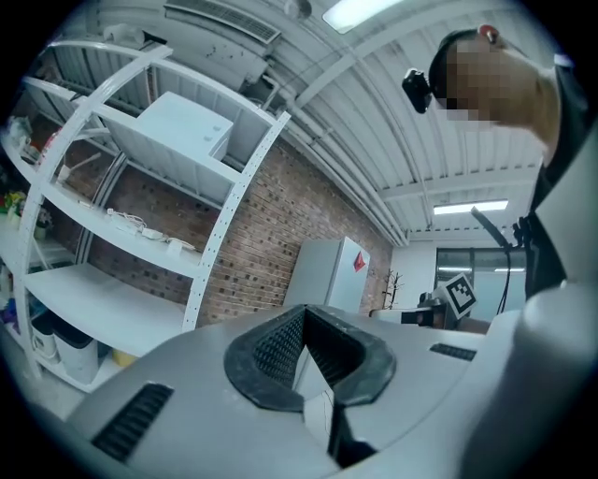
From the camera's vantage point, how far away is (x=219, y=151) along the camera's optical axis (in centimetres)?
63.2

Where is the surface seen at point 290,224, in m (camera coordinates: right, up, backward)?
(-0.122, 0.127, -1.531)

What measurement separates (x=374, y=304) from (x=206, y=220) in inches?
137.32

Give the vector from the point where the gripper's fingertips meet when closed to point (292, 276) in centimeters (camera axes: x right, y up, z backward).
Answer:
(-9.3, -35.5, -129.4)

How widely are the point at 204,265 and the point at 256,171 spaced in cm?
112.8

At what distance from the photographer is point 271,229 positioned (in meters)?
1.391

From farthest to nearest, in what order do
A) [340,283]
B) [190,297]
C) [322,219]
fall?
[322,219] > [340,283] > [190,297]

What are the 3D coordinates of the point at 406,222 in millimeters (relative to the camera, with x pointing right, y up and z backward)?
(2582, 352, -2962)

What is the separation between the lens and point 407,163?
159.2cm

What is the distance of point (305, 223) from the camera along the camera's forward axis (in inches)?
65.36

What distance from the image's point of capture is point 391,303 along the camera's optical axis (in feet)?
9.176

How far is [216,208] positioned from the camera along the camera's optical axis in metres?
1.073

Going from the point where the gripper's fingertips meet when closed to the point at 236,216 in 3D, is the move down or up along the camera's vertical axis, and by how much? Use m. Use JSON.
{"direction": "up", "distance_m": 0.232}

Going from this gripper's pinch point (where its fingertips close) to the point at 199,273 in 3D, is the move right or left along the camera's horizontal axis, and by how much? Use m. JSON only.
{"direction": "left", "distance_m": 0.394}

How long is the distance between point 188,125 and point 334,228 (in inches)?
74.71

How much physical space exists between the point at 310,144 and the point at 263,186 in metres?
0.734

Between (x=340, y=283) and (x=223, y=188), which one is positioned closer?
(x=223, y=188)

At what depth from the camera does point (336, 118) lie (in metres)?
1.386

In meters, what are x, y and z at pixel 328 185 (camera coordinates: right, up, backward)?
(0.394, 0.738, -1.952)

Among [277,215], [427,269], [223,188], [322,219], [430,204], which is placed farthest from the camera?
[427,269]

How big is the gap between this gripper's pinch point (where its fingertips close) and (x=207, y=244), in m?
0.524

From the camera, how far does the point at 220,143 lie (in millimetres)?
577

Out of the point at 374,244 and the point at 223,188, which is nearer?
the point at 223,188

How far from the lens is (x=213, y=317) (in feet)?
3.308

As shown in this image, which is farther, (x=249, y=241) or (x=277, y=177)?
(x=277, y=177)

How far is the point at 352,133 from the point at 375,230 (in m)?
2.038

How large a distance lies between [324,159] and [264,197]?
2.943ft
